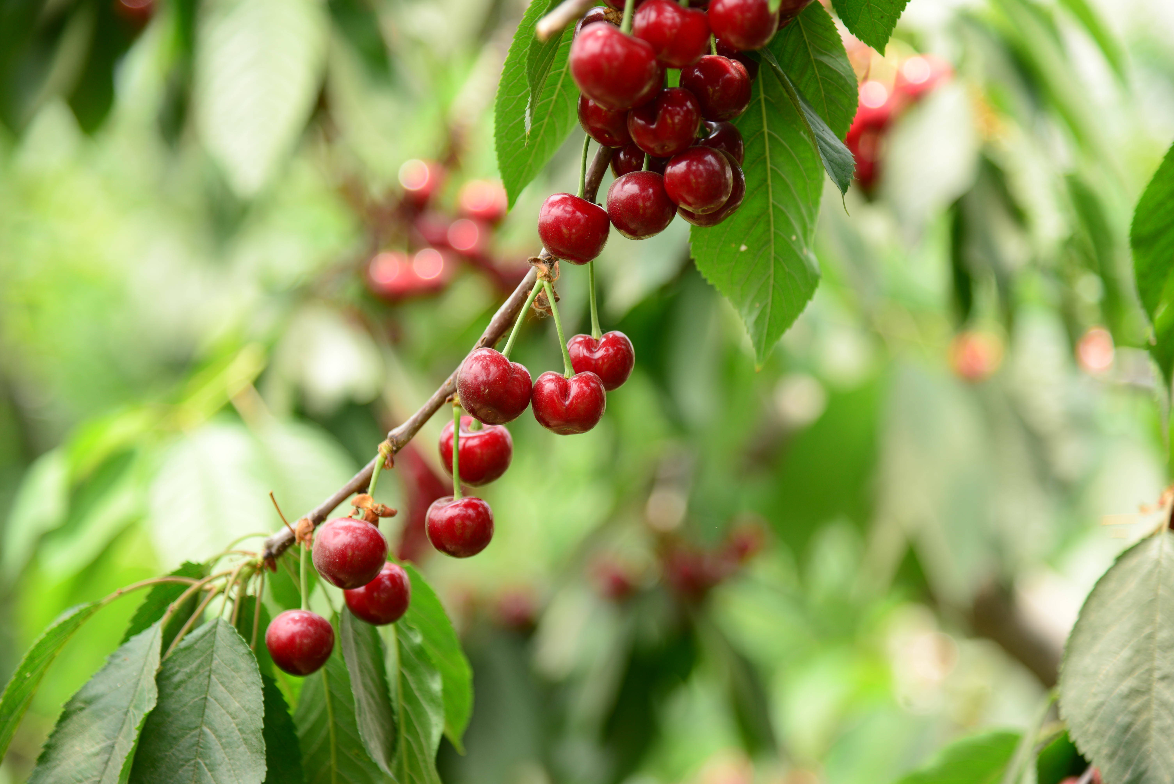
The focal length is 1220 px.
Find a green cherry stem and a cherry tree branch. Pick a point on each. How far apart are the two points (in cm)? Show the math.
Green cherry stem: at (559, 330), depth ≈ 37.0 cm
Cherry tree branch: at (442, 393), depth ≈ 37.8 cm
Offset across the image ≈ 4.1 cm
Depth offset = 37.8 - 37.0 = 0.8 cm
Total distance = sqrt(offset across the image^2 + depth offset^2) = sqrt(4.1^2 + 0.8^2) = 4.2 cm
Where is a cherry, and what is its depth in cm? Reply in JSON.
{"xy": [615, 68], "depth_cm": 32.1}
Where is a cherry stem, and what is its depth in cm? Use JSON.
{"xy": [456, 451], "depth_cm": 37.8}
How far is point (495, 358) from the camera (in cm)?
35.7
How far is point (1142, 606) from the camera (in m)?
0.408
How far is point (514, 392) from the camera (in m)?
0.360
